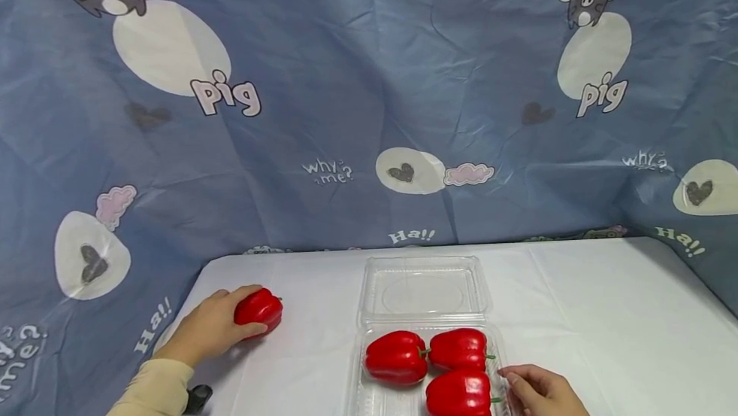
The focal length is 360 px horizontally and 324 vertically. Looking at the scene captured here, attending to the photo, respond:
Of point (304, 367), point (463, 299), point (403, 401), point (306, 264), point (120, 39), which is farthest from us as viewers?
point (306, 264)

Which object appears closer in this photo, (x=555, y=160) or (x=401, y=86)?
(x=401, y=86)

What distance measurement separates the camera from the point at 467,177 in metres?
0.610

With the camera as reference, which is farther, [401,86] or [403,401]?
[403,401]

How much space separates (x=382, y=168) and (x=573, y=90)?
0.341 metres

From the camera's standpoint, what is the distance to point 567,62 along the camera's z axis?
0.485 m

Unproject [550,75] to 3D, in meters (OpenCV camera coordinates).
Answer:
(0.270, -0.220, 0.496)

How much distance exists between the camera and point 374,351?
558 millimetres

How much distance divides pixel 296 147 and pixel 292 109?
79 mm

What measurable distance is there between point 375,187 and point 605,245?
1.741 feet

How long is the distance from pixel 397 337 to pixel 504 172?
352mm

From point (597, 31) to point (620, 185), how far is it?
384 mm

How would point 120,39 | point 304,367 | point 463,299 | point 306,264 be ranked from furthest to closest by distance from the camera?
point 306,264 → point 463,299 → point 304,367 → point 120,39

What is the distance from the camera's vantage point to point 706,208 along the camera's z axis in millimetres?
548

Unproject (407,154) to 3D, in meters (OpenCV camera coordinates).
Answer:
(0.065, -0.100, 0.592)

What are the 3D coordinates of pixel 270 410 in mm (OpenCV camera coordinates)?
(-138, 319, 561)

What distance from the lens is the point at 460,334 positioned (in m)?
0.554

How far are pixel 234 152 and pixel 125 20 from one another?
0.244 metres

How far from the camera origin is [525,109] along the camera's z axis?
54.5 cm

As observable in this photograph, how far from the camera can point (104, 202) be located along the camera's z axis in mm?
564

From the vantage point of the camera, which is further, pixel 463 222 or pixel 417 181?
pixel 463 222

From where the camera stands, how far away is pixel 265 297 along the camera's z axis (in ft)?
2.105

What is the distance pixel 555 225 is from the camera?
765mm
